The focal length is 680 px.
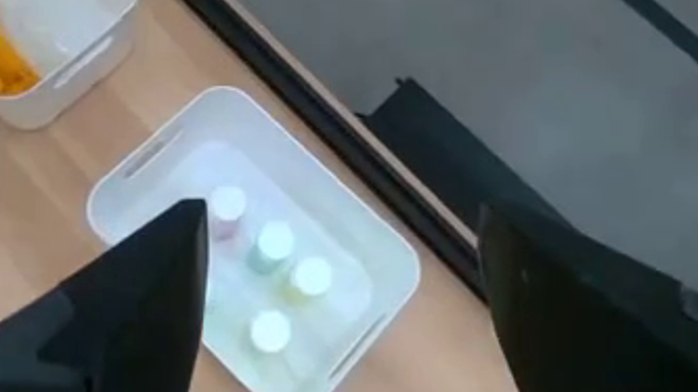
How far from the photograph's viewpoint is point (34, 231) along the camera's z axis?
483mm

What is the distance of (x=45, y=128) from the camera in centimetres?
50.7

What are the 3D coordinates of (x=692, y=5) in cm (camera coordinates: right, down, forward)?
(90.9, -51.4, 186.9)

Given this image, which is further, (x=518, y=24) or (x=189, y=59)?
(x=518, y=24)

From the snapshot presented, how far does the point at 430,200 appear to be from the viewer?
1.817 ft

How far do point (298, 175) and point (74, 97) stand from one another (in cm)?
19.1

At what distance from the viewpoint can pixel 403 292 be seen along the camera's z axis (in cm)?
46.2

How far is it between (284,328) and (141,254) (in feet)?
1.210

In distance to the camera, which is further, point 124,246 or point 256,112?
point 256,112

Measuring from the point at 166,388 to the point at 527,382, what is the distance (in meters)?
0.046

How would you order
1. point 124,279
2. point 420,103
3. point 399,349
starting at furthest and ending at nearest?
point 420,103 → point 399,349 → point 124,279

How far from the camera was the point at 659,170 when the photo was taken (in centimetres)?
167.1

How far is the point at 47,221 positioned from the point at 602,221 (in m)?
1.354

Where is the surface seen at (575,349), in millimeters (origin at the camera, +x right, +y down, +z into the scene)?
(25, 17, 82)

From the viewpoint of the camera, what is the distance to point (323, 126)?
1.823 ft

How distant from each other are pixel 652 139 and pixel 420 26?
2.017 ft

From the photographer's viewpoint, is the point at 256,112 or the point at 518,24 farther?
the point at 518,24

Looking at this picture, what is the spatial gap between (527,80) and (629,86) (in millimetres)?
271

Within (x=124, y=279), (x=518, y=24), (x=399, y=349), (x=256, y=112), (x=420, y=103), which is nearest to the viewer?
(x=124, y=279)

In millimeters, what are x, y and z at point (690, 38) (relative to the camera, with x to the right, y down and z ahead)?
(881, -414, 1832)

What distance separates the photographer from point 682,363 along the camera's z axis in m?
0.066

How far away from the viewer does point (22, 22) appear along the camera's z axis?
52.2cm

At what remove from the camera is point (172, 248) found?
0.092 metres
